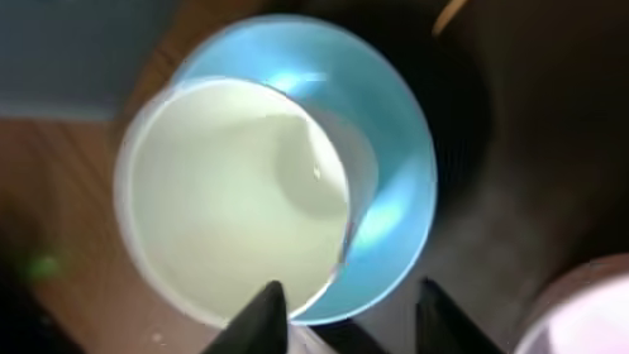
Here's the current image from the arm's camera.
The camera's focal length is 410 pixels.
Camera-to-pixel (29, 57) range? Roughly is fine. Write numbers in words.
One hundred eighty-three millimetres.
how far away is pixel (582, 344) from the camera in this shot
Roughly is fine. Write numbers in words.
One hundred sixty-five millimetres.
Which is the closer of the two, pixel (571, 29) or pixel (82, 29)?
Pixel (571, 29).
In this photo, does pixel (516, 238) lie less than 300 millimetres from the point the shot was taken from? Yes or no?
Yes.
